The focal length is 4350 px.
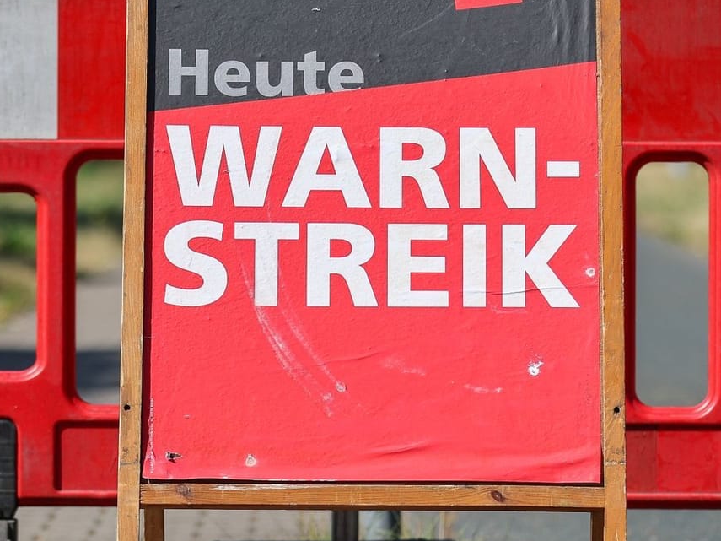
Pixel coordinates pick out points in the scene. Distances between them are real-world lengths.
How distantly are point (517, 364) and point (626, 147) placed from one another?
1.31 meters

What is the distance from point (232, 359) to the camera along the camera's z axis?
32.9 feet

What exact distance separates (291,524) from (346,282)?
4998mm

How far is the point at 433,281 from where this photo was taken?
10.1 m

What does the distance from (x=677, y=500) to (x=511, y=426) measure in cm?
138

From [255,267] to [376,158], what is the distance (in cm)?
38

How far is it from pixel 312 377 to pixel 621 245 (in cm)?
78

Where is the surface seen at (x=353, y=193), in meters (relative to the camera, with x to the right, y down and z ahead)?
(-0.02, -0.18, 10.11)

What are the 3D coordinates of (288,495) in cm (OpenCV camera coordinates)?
(-16, 51, 995)

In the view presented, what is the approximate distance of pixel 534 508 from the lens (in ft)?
32.7

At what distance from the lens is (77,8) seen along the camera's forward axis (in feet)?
37.0

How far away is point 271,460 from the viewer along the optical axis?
32.8ft

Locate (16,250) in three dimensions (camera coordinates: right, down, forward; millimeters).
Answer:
(-3144, -185, 39832)

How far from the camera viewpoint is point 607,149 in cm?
1011

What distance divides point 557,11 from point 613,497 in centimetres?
118

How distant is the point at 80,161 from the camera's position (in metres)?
11.3

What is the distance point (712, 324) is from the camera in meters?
11.5

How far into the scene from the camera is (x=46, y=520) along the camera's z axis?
1575 cm
